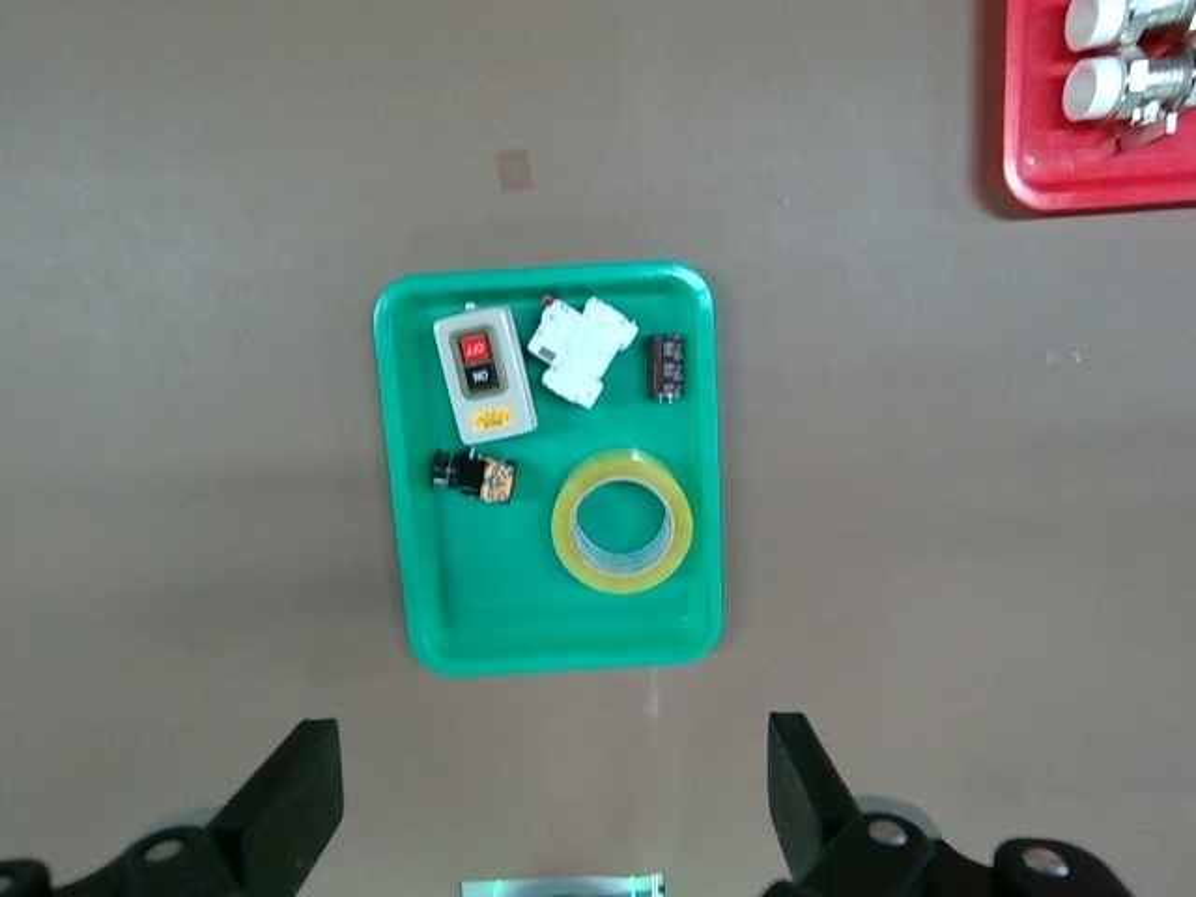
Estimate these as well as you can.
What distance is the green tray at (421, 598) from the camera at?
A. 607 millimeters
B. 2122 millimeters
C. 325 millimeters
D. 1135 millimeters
A. 607 millimeters

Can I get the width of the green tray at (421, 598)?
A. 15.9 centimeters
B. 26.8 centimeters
B. 26.8 centimeters

